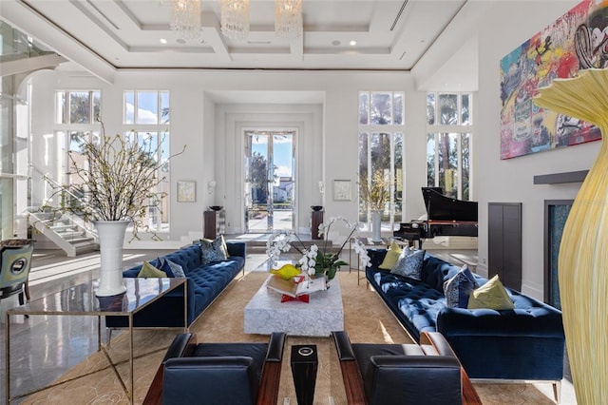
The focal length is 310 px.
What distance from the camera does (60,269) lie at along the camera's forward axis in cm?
631

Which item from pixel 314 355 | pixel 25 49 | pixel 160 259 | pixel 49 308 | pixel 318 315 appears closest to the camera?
pixel 314 355

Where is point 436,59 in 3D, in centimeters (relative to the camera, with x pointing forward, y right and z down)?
(750, 320, -345)

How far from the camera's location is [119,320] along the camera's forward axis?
305 centimetres

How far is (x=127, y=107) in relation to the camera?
9172 millimetres

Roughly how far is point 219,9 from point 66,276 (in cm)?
591

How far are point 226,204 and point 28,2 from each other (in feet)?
20.9

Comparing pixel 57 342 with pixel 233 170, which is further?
pixel 233 170

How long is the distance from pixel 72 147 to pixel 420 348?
1092 cm

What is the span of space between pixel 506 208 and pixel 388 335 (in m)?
3.02

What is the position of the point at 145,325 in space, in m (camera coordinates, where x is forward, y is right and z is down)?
(3.00, -1.53, 1.19)

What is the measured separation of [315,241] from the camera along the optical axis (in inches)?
340

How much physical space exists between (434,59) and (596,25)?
4636mm

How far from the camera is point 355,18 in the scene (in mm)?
6613

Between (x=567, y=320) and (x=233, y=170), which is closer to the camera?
(x=567, y=320)

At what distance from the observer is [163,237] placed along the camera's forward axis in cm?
902

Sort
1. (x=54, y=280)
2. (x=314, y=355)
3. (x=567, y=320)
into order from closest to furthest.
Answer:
(x=567, y=320) < (x=314, y=355) < (x=54, y=280)

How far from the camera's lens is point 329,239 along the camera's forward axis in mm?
8758

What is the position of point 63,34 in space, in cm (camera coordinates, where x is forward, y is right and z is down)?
(661, -512, -356)

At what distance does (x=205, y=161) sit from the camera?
9125mm

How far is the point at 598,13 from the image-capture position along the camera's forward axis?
3182 millimetres

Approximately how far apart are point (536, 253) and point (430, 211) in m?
2.48

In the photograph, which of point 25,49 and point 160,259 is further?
point 25,49
